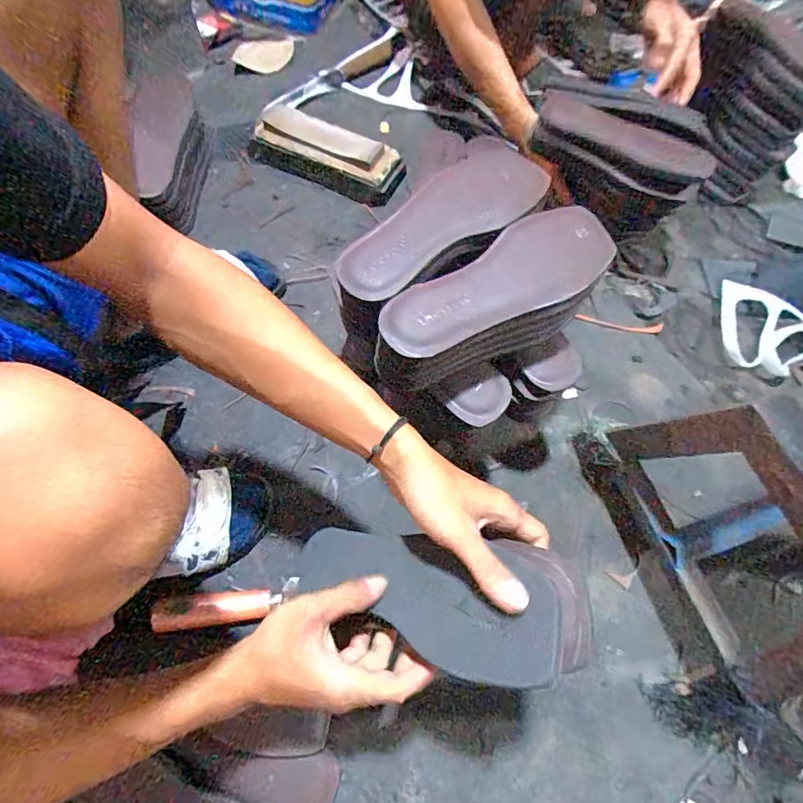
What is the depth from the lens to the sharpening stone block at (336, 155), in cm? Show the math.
Opposite edges: (256, 124), (398, 184)
Real size parallel to the image plane: about 26.0 cm
Apparent size = sqrt((398 - 256)^2 + (184 - 124)^2) = 154 px
Focal length: about 470 px
Distance from the camera = focal length * real size / apparent size = 470 * 26.0 / 154 = 79.4 cm
